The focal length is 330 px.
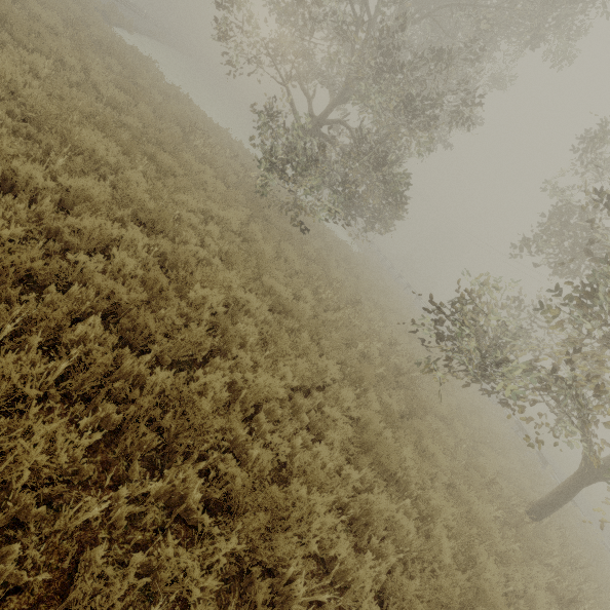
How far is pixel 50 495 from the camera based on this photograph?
248 cm

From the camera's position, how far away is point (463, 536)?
5.80 m

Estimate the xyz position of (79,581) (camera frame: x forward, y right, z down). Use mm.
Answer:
(2146, -1432, 1756)

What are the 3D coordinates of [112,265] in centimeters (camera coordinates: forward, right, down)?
(437, -255, -53)

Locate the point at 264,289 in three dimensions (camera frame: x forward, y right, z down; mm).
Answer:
(7601, -933, -379)

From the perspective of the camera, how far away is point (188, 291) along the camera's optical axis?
17.3ft

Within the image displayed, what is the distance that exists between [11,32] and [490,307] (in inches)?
510

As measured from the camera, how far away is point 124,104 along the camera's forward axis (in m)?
9.82

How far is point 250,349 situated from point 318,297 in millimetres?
4476

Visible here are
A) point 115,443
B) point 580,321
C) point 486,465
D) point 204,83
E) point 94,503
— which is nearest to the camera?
point 94,503

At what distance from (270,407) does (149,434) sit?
6.78 ft

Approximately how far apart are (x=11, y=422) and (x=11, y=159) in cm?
364

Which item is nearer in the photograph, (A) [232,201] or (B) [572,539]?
(A) [232,201]

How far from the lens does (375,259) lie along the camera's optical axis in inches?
1368

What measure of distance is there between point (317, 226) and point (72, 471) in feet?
60.3

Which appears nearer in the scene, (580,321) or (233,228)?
(580,321)

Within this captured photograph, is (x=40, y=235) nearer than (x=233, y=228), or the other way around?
(x=40, y=235)

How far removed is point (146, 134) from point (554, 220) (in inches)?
528

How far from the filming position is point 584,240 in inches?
409

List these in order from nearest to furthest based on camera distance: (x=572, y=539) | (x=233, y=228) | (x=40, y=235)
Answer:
(x=40, y=235)
(x=233, y=228)
(x=572, y=539)

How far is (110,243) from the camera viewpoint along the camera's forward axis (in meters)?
4.89
